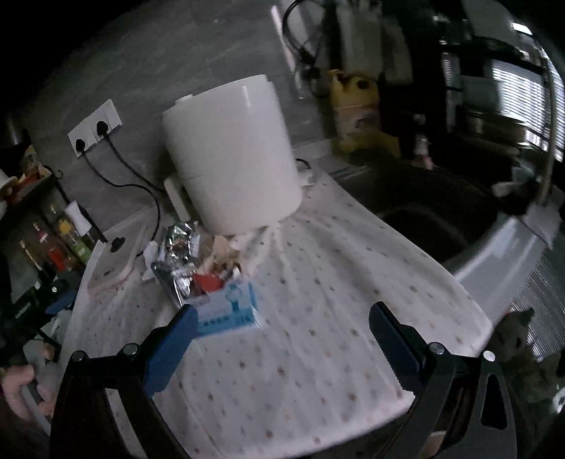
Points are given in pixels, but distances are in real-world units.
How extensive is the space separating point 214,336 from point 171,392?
100 mm

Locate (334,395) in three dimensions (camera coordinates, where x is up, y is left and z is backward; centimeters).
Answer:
(-14.9, -5.1, -16.9)

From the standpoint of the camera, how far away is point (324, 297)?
0.845 ft

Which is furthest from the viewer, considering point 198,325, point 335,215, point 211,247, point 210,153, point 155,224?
point 155,224

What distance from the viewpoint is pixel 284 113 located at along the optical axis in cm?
49.8

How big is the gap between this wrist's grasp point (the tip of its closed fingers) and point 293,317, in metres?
0.131

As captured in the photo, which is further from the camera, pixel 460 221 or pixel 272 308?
pixel 460 221

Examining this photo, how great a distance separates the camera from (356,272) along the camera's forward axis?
26.8 centimetres

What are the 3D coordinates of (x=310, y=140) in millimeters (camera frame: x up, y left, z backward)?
(285, -79, -559)

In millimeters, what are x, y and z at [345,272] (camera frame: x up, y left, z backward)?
(-40, -84, -275)

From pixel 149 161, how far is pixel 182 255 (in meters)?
0.314

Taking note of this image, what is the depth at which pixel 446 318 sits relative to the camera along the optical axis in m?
0.180

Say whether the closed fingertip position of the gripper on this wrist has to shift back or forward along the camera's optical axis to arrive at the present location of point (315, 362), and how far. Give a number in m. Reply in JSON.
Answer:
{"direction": "forward", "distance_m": 0.072}

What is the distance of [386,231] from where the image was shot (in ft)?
0.990

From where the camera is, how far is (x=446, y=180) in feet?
1.306

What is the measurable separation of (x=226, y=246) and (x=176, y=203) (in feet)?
0.585

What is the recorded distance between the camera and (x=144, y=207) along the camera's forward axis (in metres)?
0.537

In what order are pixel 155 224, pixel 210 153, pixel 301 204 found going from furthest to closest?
1. pixel 155 224
2. pixel 301 204
3. pixel 210 153

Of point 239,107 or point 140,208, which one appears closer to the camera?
point 239,107

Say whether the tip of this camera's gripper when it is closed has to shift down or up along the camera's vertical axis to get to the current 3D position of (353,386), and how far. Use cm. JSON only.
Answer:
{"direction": "down", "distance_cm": 10.5}

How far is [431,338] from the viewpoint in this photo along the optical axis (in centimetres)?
17.3

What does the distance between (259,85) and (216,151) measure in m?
0.118

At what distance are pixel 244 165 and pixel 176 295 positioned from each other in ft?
0.703

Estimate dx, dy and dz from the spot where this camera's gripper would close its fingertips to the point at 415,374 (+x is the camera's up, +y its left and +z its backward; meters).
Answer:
(-0.011, -0.047, 0.072)

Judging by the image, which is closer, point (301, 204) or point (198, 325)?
point (198, 325)

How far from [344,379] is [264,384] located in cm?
8.4

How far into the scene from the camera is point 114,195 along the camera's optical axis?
1.575 feet
